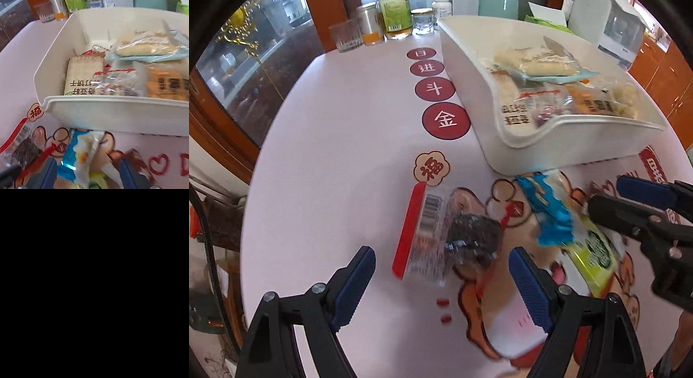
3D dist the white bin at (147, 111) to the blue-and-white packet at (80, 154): 90 mm
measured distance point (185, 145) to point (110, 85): 136 mm
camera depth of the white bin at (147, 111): 134 mm
